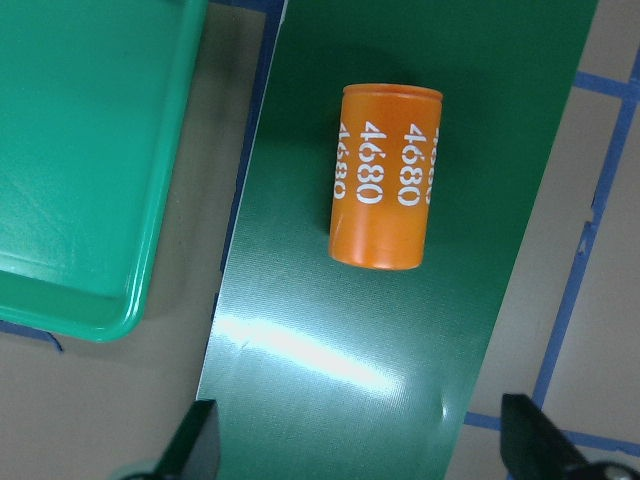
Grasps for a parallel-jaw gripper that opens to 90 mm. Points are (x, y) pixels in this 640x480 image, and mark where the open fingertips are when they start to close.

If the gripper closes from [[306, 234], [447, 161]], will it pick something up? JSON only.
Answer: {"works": true}

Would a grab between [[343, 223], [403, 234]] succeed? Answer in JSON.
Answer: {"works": false, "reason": "too_narrow"}

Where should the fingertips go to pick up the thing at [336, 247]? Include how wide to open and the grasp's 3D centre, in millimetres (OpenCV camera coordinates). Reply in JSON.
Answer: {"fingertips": [[312, 173], [445, 183]], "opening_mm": 67, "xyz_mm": [28, -31, 231]}

